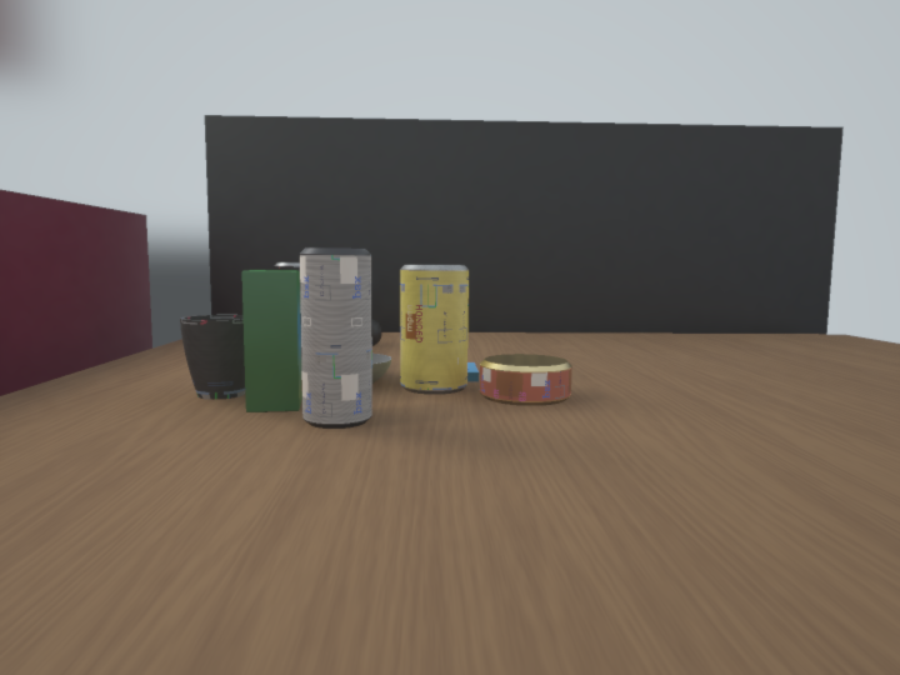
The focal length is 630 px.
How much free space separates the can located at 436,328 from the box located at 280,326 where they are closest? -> 9.8 centimetres
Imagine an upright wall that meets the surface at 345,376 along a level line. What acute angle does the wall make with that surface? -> 0°
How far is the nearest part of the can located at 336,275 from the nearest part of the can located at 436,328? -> 9.3 centimetres
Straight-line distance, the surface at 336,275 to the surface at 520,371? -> 18.6 centimetres
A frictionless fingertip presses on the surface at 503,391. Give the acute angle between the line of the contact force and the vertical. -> 90°
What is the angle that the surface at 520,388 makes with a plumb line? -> 0°
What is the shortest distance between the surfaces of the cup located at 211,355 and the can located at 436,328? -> 13.5 centimetres
